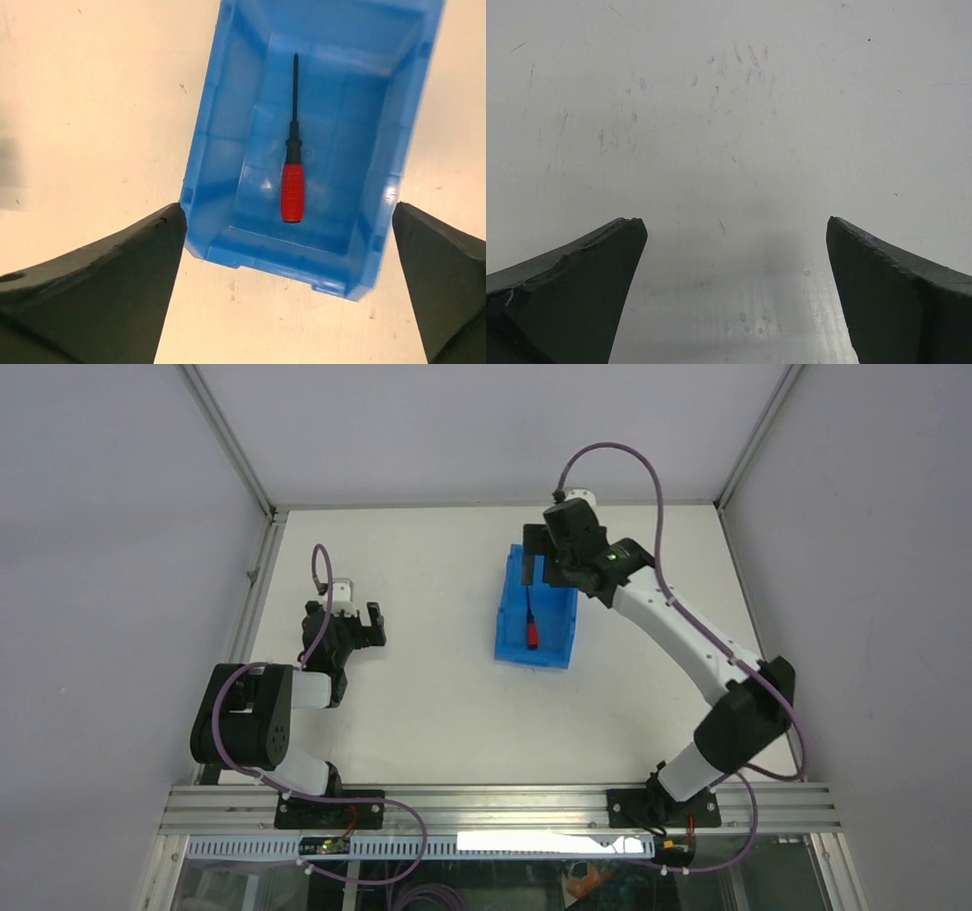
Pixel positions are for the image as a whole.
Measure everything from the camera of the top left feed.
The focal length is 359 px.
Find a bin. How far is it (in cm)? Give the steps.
Location: (215, 133)
Edges: (200, 106), (406, 150)
Apparent size = sqrt((406 - 200)**2 + (150 - 106)**2) = 211 px
Physical size ~ 14.6 cm
Depth = focal length * physical size / apparent size = 359 * 14.6 / 211 = 24.8 cm
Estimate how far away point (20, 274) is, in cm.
7.8
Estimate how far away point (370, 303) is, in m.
0.360
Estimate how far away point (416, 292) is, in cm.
12.4
